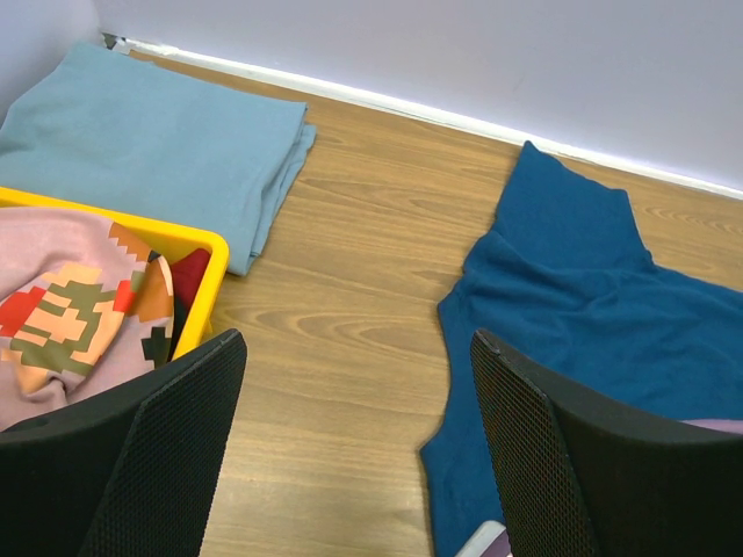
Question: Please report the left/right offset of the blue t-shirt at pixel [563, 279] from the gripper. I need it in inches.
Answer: 8.3 in right

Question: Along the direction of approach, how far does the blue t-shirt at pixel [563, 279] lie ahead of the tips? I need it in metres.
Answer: Approx. 0.235 m

